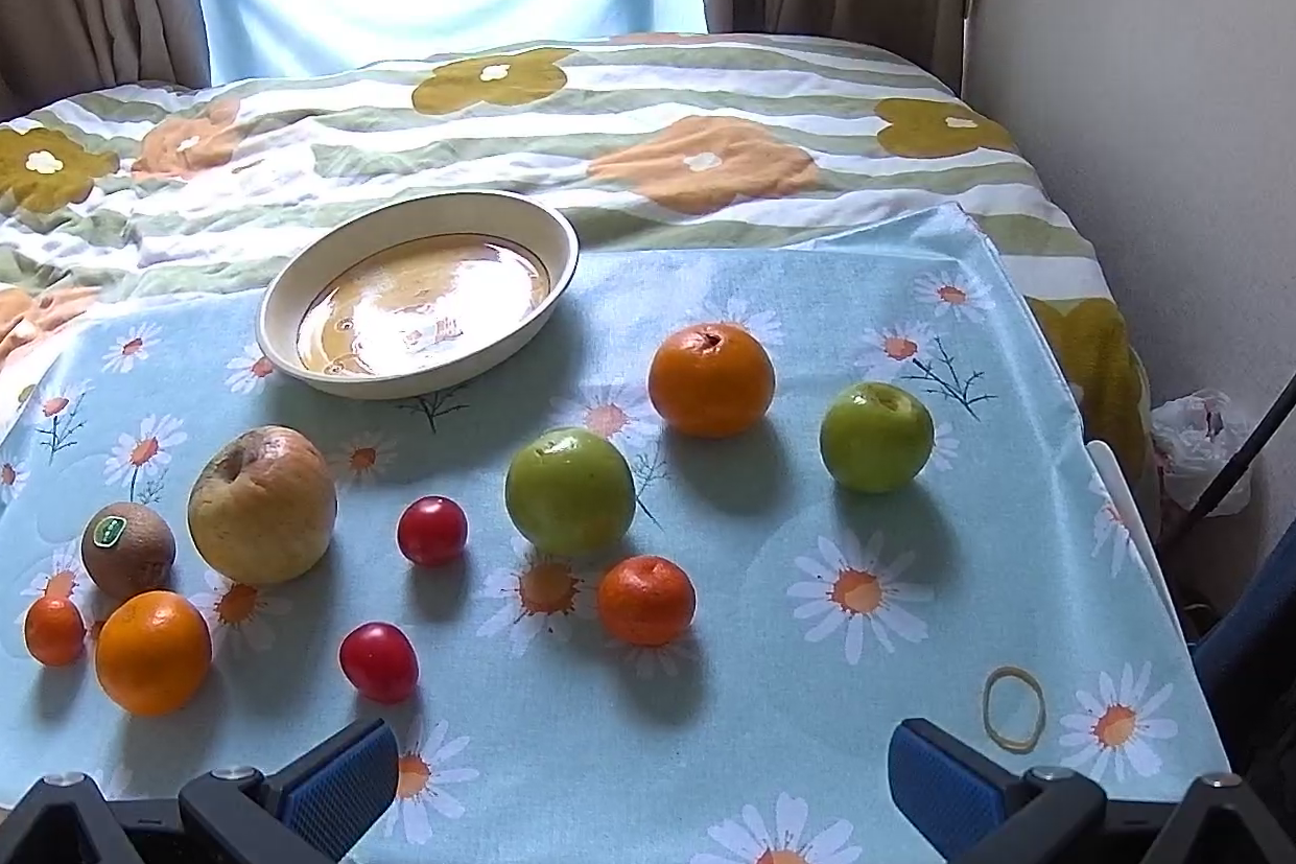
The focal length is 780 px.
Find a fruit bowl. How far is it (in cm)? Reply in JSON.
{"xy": [415, 297], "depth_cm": 46.6}
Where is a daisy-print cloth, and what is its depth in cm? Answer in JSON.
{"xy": [978, 599], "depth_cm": 32.5}
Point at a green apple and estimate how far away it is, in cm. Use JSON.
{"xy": [878, 428], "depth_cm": 33.2}
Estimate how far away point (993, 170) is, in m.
0.834
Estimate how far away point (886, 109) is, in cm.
102.0
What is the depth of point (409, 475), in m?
0.385
